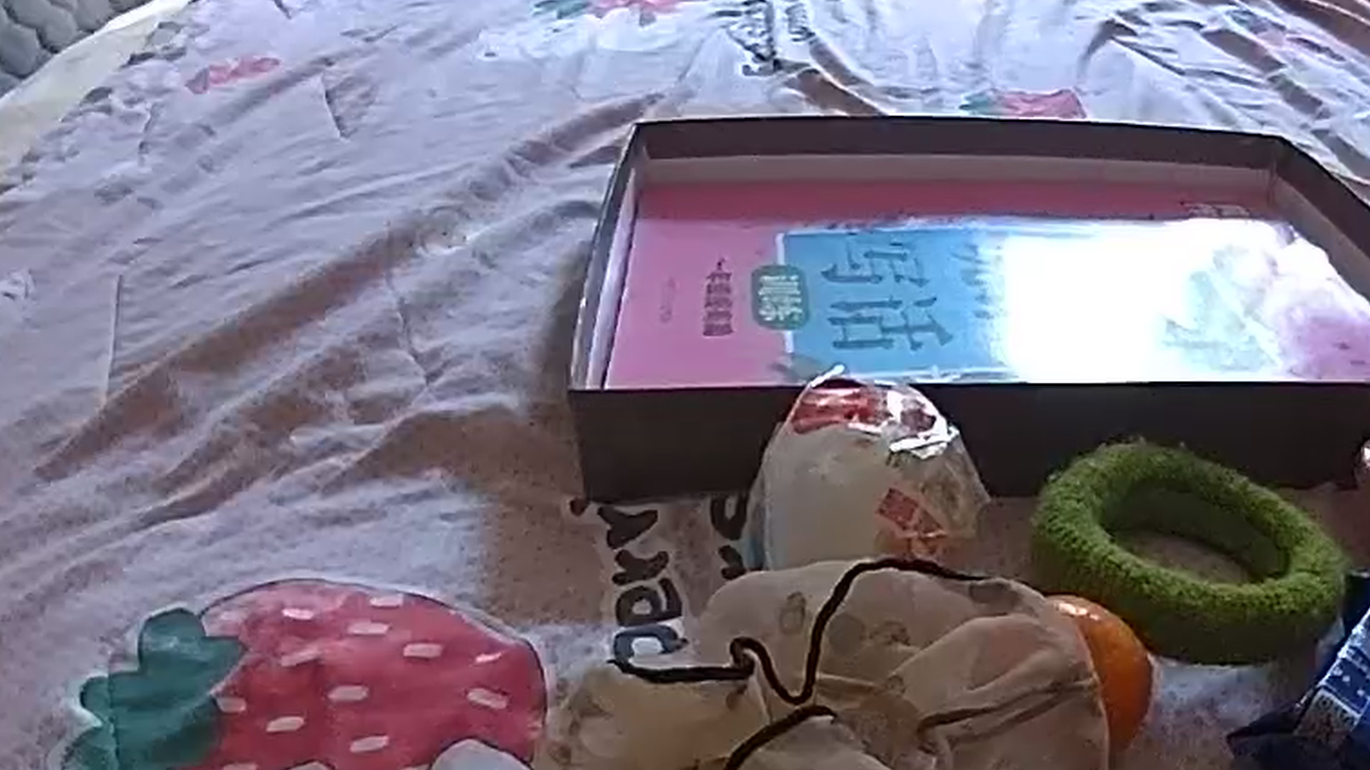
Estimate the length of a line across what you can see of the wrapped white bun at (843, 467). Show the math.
Physical size ≈ 4.8 cm
Opposite edges: (758, 474), (969, 459)
Apparent size = √((969 − 758)² + (474 − 459)²) = 212 px
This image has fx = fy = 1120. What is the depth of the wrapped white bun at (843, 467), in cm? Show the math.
Depth = focal length × physical size / apparent size = 1120 × 4.8 / 212 = 25.4 cm
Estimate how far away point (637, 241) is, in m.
0.424
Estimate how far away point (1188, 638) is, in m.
0.236
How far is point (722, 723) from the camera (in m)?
0.184
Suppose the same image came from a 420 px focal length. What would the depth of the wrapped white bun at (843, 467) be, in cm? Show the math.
Depth = focal length × physical size / apparent size = 420 × 4.8 / 212 = 9.5 cm
